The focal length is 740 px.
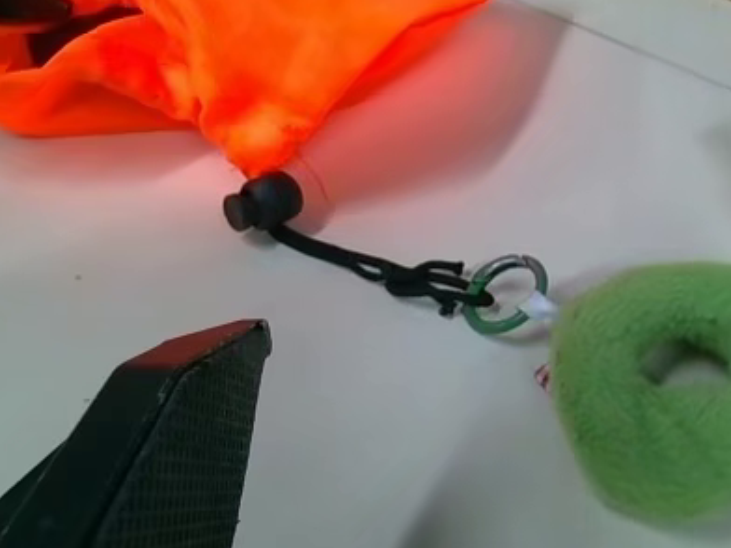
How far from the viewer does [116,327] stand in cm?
17.4

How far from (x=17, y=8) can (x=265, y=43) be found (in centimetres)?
6.9

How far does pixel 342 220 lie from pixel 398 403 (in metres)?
0.064

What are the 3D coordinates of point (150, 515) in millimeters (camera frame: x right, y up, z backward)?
(-19, -21, -67)

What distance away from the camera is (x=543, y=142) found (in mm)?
240

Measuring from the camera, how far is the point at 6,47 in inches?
8.84

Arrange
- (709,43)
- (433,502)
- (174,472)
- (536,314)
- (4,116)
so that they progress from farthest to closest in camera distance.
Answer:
(709,43), (4,116), (536,314), (433,502), (174,472)

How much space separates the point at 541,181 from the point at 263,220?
87 mm

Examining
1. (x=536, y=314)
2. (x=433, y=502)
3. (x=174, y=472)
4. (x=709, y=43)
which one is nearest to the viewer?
(x=174, y=472)

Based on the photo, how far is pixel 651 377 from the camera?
15.9 cm

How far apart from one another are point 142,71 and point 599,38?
191 mm

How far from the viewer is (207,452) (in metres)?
0.080

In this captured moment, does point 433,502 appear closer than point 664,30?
Yes

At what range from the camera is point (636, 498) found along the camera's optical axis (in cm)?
13.3

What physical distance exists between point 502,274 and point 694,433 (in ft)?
0.232

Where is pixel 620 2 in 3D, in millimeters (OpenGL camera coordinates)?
(120, 129, -341)

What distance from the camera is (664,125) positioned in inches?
10.01

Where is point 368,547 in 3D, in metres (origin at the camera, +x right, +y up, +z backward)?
(0.001, -0.050, -0.134)

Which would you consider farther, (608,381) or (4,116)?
(4,116)

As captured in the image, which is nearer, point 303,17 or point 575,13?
point 303,17

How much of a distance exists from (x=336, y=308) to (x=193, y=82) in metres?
0.077

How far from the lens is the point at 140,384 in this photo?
75mm

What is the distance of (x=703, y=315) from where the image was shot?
160 millimetres
